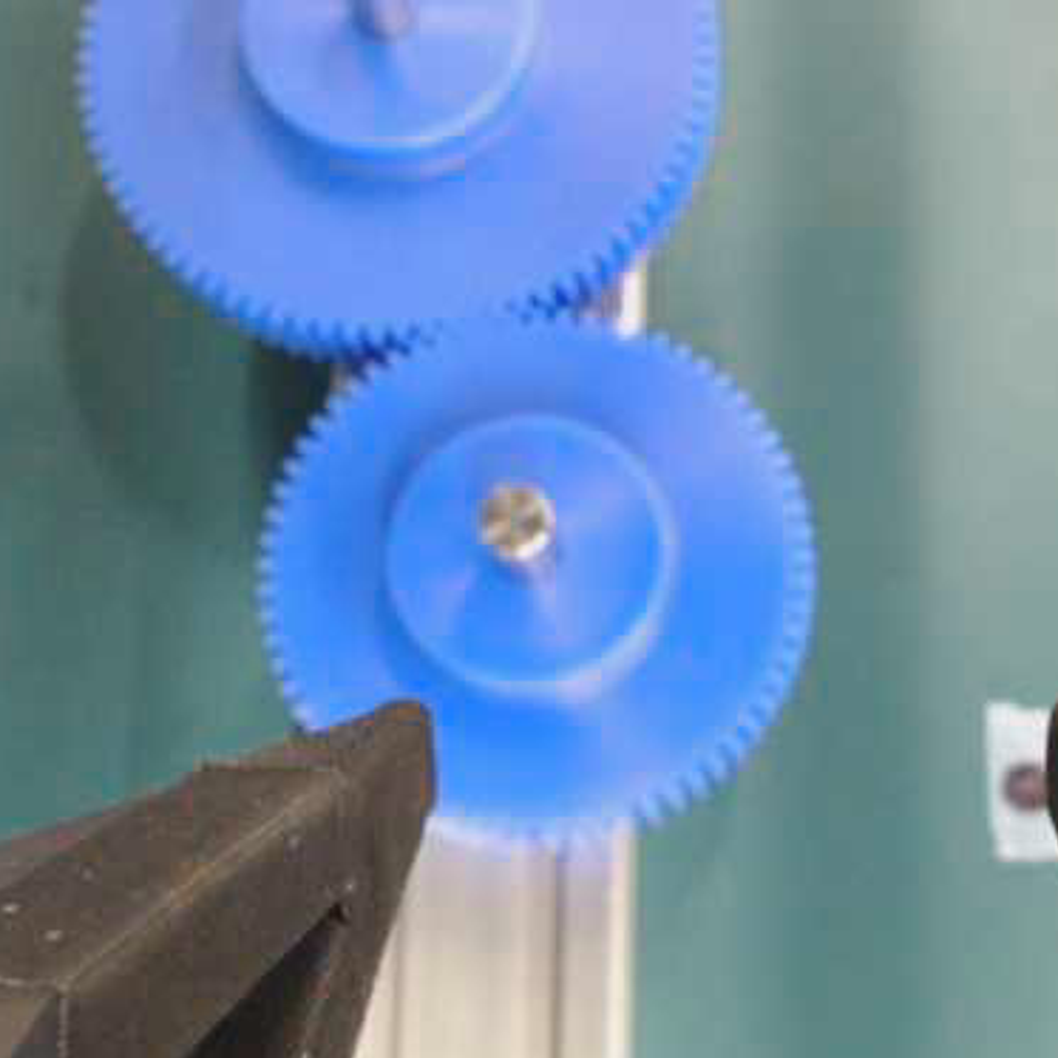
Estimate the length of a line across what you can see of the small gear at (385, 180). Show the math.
Real span: about 10.5 cm
Edges: (106, 180), (696, 180)
Span in the image = 696 - 106 = 590 px
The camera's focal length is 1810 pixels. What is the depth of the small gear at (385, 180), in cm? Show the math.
Depth = focal length * real span / span in the image = 1810 * 10.5 / 590 = 32.2 cm
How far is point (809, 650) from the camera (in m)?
0.360
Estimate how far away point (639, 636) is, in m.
0.302
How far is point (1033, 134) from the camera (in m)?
0.377
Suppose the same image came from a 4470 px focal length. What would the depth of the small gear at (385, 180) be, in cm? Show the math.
Depth = focal length * real span / span in the image = 4470 * 10.5 / 590 = 79.6 cm
